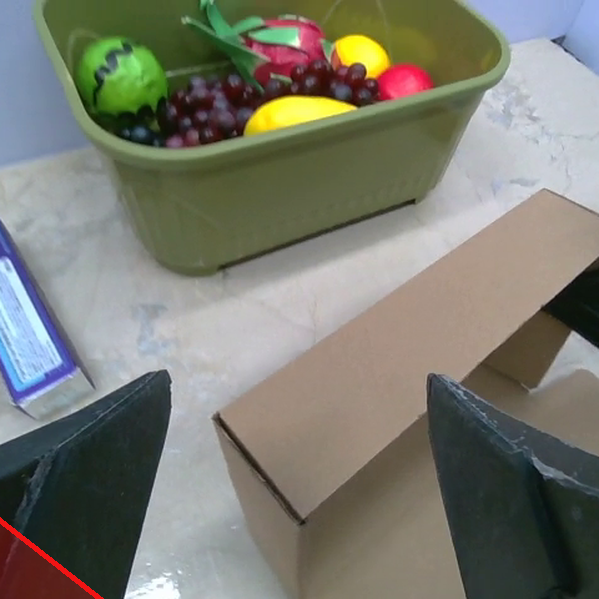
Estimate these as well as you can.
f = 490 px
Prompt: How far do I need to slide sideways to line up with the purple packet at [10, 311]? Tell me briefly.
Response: The side-to-side move that centers the gripper on the purple packet at [10, 311] is 23.9cm left.

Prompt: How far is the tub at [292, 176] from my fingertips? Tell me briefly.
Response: The tub at [292, 176] sits 27.2cm from the gripper's fingertips.

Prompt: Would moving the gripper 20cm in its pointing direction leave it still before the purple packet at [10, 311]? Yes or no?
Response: no

